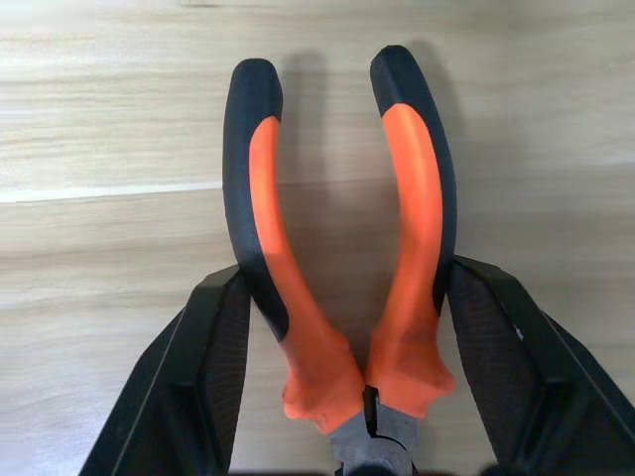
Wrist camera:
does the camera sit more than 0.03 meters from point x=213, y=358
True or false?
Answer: True.
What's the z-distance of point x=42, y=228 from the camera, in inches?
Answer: 4.5 inches.
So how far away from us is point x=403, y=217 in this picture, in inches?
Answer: 4.0 inches.
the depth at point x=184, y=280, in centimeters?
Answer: 11.5 centimeters.
